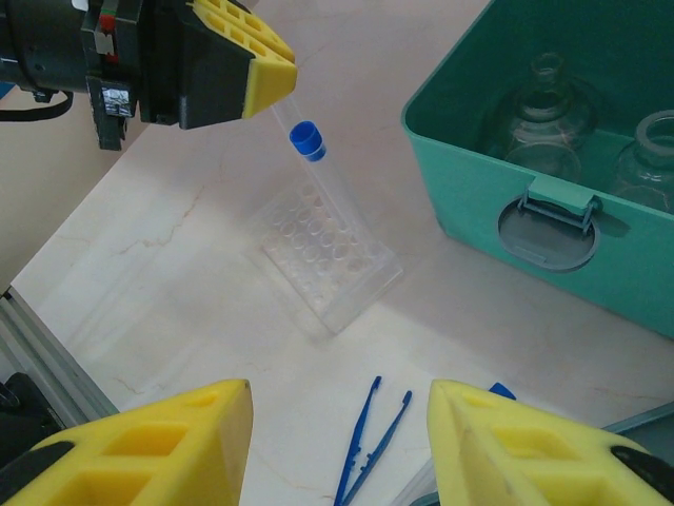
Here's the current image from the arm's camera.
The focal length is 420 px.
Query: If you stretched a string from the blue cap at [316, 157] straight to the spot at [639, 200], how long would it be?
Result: 20.6 cm
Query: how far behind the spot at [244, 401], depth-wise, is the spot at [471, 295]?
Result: 22.4 cm
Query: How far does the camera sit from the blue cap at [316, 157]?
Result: 22.7 cm
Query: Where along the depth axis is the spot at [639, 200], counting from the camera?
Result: 25.8 cm
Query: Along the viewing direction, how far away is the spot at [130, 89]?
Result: 18.4 cm
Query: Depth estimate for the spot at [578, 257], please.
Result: 19.8 cm
